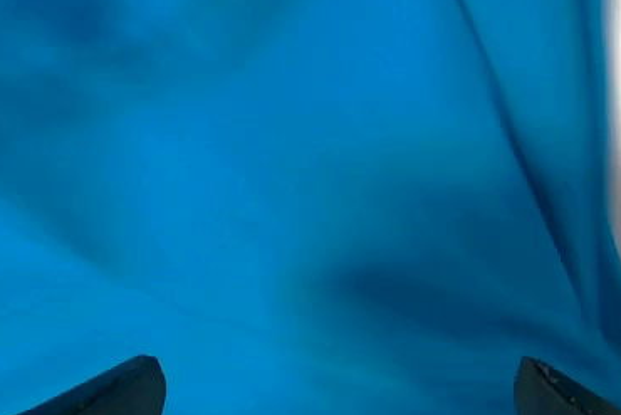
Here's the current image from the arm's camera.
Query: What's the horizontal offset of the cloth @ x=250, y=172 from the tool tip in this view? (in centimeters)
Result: left: 2.9 centimeters
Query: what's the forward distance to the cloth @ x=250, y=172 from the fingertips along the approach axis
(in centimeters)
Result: approximately 7.3 centimeters
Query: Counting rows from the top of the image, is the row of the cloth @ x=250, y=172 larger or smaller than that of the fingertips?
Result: smaller
